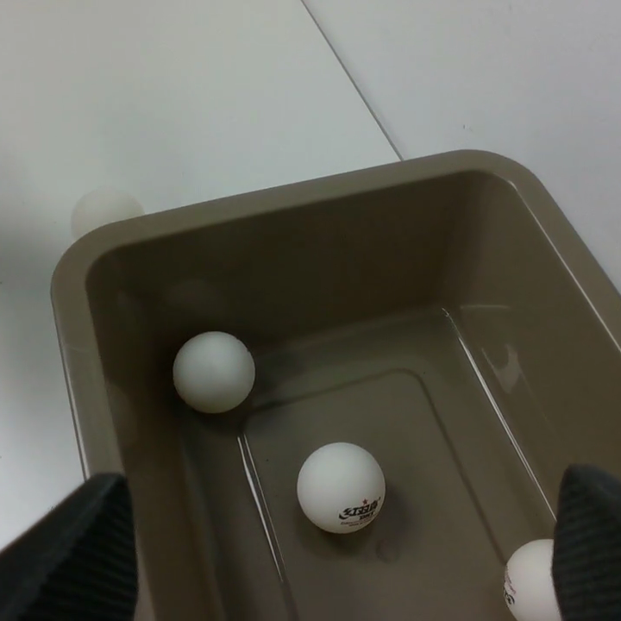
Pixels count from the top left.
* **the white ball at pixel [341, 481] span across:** 38 mm.
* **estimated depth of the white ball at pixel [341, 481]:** 331 mm.
